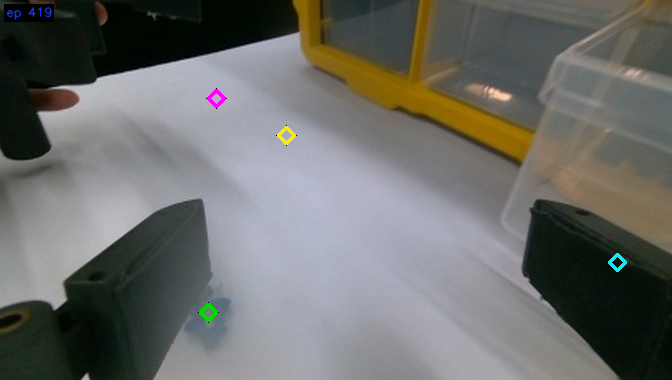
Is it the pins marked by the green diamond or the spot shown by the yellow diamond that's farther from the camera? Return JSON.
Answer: {"value": "spot shown by the yellow diamond"}
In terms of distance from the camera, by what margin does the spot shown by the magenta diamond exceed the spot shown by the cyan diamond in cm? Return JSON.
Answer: {"value_cm": 23.4}
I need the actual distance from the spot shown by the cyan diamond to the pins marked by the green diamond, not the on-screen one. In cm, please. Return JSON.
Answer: {"value_cm": 14.3}
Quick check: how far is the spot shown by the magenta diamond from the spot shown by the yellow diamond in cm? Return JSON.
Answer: {"value_cm": 8.9}
